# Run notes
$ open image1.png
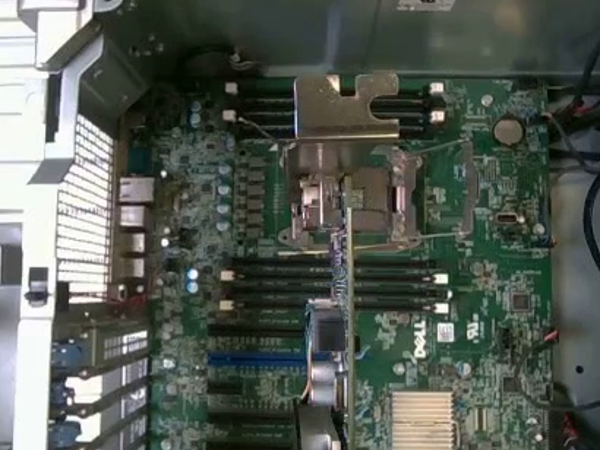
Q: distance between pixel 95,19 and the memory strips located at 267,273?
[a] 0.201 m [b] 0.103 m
[a] 0.201 m
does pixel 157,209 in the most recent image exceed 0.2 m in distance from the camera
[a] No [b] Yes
[b] Yes
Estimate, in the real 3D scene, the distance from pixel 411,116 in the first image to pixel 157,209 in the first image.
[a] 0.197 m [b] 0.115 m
[a] 0.197 m
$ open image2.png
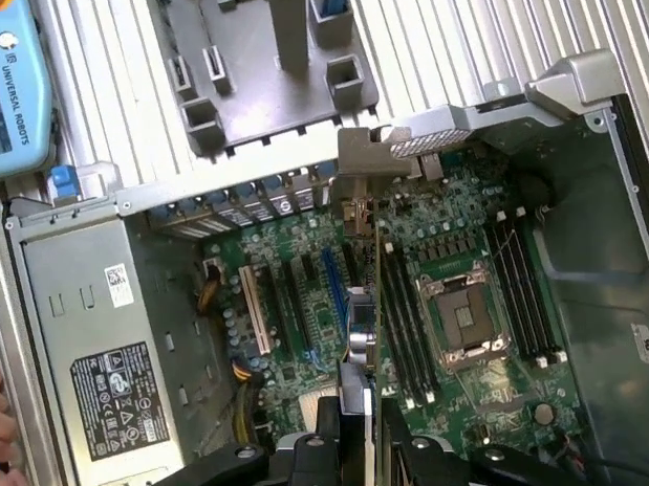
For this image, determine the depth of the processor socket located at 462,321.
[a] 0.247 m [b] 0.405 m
[b] 0.405 m
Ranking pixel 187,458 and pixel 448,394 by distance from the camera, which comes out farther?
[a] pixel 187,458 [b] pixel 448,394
[b] pixel 448,394
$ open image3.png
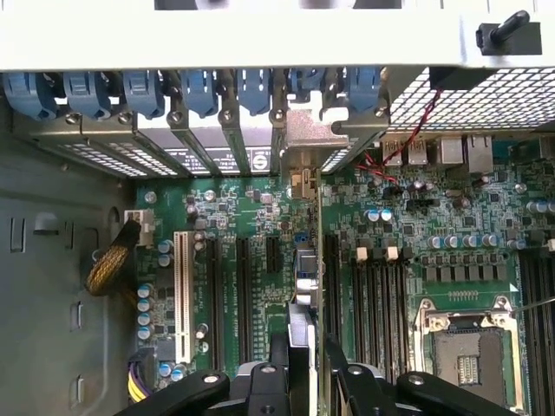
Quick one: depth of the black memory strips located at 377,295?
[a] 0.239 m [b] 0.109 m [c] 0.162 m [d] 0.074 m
[a] 0.239 m
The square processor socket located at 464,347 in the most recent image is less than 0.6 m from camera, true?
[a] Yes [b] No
[a] Yes
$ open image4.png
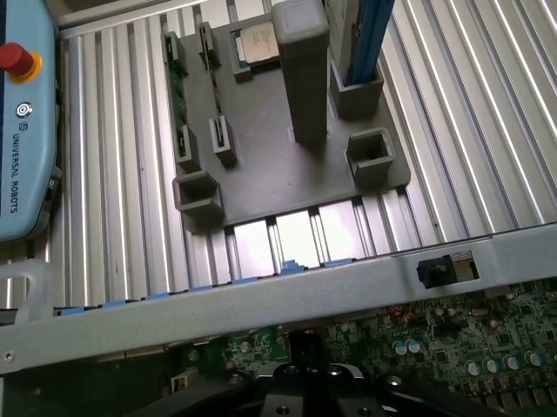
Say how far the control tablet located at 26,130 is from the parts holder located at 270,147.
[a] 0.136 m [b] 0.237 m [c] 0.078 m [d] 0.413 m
[b] 0.237 m
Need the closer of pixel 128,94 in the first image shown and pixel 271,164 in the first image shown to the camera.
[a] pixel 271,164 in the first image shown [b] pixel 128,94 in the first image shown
[b] pixel 128,94 in the first image shown
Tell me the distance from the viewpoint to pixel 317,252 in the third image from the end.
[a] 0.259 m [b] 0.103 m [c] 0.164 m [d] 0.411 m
[d] 0.411 m
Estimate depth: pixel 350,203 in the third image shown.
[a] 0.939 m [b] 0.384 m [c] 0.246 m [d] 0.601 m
[c] 0.246 m
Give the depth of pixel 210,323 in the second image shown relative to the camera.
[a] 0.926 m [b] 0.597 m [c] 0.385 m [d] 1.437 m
[c] 0.385 m
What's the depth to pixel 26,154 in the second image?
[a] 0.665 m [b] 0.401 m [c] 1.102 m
[b] 0.401 m
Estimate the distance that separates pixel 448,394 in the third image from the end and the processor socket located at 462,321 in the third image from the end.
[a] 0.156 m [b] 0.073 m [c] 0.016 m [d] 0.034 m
[b] 0.073 m
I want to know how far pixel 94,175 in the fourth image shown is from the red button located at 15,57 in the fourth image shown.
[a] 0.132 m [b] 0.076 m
[a] 0.132 m
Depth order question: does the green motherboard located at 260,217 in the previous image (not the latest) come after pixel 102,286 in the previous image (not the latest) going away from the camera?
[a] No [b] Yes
[b] Yes
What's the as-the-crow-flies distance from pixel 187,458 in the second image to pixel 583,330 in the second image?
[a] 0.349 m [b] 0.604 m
[a] 0.349 m
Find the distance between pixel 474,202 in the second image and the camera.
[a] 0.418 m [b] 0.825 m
[a] 0.418 m
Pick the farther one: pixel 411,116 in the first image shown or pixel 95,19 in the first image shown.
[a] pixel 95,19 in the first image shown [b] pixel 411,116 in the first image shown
[b] pixel 411,116 in the first image shown
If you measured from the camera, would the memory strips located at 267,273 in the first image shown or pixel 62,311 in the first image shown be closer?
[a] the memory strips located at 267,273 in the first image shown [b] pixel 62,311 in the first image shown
[b] pixel 62,311 in the first image shown
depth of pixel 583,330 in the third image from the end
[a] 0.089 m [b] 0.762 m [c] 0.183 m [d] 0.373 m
[d] 0.373 m
